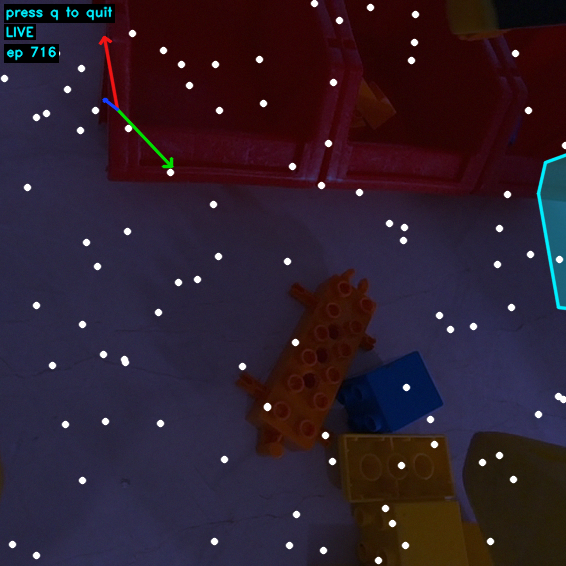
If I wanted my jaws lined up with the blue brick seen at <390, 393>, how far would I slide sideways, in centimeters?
8.3 cm right
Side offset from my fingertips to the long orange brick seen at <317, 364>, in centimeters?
4.7 cm right
